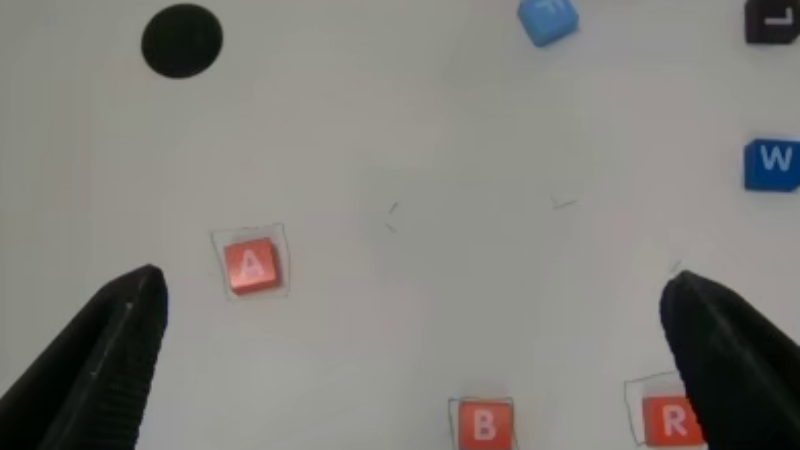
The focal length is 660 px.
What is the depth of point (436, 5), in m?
0.462
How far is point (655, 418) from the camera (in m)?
0.396
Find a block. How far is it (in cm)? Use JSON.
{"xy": [549, 19], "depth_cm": 43.9}
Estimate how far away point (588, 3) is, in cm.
45.6
